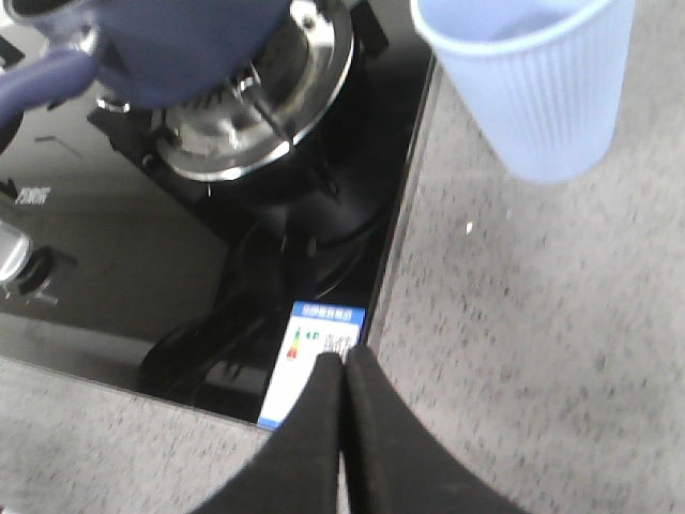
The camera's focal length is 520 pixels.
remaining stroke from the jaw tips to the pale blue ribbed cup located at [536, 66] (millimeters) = 98
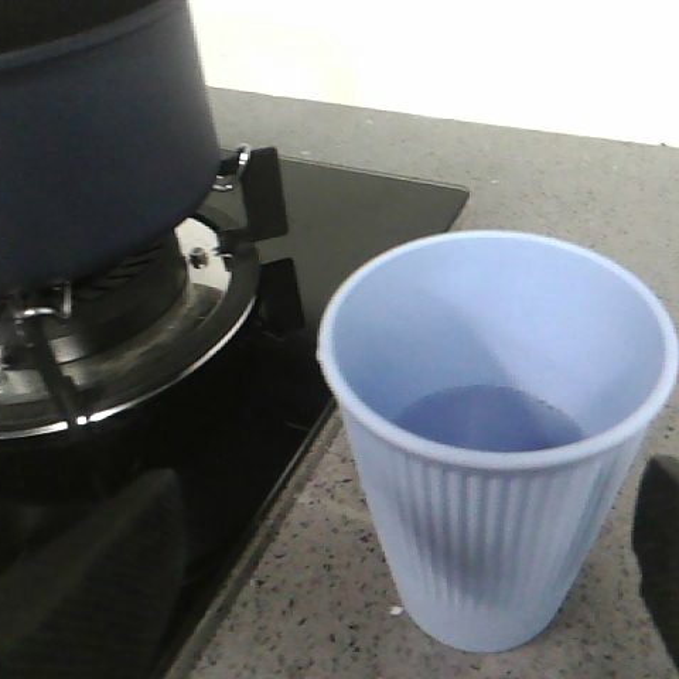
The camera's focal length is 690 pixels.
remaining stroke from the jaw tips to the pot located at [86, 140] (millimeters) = 140
